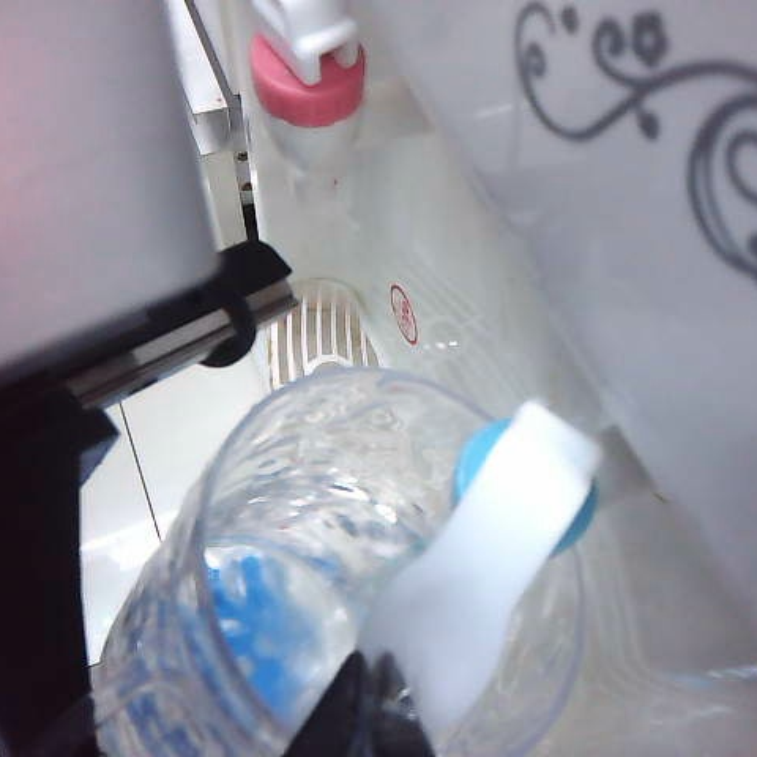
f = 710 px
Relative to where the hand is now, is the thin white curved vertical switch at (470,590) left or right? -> right
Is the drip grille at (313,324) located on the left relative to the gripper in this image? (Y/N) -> Y
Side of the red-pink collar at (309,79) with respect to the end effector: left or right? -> left
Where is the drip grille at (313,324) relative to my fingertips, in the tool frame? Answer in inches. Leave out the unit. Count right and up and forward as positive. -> (-2.2, -3.2, 9.9)
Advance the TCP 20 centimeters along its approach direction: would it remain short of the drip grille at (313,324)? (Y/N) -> Y
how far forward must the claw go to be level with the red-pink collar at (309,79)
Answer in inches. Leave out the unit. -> 3.9
